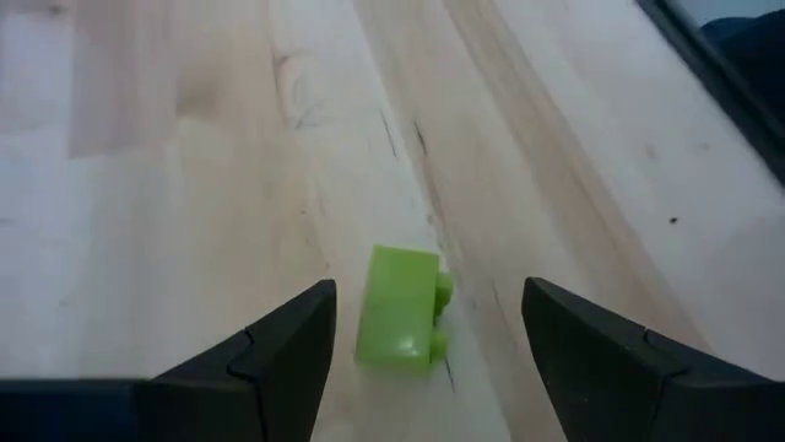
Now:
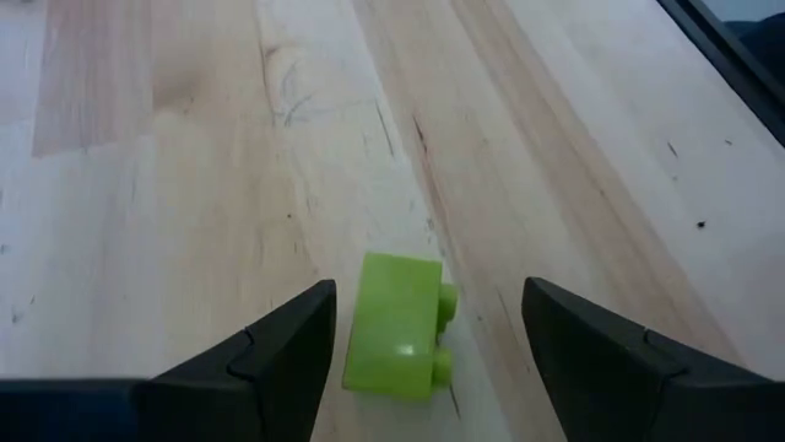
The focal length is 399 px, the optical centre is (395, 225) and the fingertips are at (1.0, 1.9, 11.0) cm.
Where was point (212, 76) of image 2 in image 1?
[229, 83]
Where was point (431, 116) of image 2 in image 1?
[431, 121]
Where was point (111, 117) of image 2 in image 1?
[137, 122]
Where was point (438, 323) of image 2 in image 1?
[435, 308]
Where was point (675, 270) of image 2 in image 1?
[649, 263]
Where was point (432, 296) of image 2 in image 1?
[431, 285]
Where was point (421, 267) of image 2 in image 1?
[421, 259]
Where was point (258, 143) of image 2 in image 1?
[272, 146]
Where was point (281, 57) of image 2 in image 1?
[292, 65]
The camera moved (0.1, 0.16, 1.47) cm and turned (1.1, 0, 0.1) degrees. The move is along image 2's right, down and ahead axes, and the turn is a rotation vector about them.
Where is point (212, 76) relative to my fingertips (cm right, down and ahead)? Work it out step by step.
Match in image 1: (229, 83)
Lens distortion: small
Corrected for the turn = (229, 83) rotated by (-1.1, 0, -0.1) degrees = (230, 92)
Parallax in x = 230 − 212 = 18 px
Pixels from centre = 230 − 395 = -165 px
Depth = (focal length × move right − pixels from centre × move ahead) ÷ parallax = (399 × 0.1 − (-165) × 1.47) ÷ 18 = (39.9 − (-242.55)) ÷ 18 = 282.45 ÷ 18 = 15.7 cm
Right of the camera = (x − centre x) × depth ÷ focal length = (212 − 395) × 15.7 ÷ 399 = -7.2 cm
Down from the camera = (y − centre y) × depth ÷ focal length = (76 − 225) × 15.7 ÷ 399 = -5.9 cm
From the fingertips = (right, down, depth) − fingertips = (-7.2, -5.9, 15.7) − (1.0, 1.9, 11.0) = (-8.2, -7.8, 4.7) cm
Would closing now pinch that exact spot? no
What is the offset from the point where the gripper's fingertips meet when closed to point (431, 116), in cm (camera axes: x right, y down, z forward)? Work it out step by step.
Match in image 1: (431, 121)
Lens distortion: small
Corrected for the turn = (431, 121) rotated by (-1.1, 0, -0.1) degrees = (431, 129)
Parallax in y = 129 − 116 = 13 px
Pixels from centre = 129 − 225 = -96 px
Depth = (focal length × move down − pixels from centre × move ahead) ÷ parallax = (399 × 0.16 − (-96) × 1.47) ÷ 13 = (63.84 − (-141.12)) ÷ 13 = 204.96 ÷ 13 = 15.8 cm
Right of the camera = (x − centre x) × depth ÷ focal length = (431 − 395) × 15.8 ÷ 399 = 1.4 cm
Down from the camera = (y − centre y) × depth ÷ focal length = (116 − 225) × 15.8 ÷ 399 = -4.3 cm
From the fingertips = (right, down, depth) − fingertips = (1.4, -4.3, 15.8) − (1.0, 1.9, 11.0) = (0.4, -6.2, 4.8) cm
Would closing now pinch that exact spot? no
